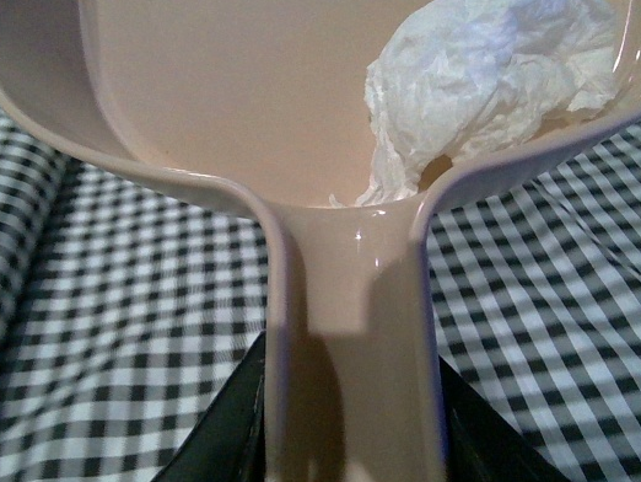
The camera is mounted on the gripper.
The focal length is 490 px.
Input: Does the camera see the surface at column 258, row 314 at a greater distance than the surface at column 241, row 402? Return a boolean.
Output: true
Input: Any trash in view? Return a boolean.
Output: true
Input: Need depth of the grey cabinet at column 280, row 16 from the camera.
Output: not in the image
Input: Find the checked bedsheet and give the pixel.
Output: column 89, row 351
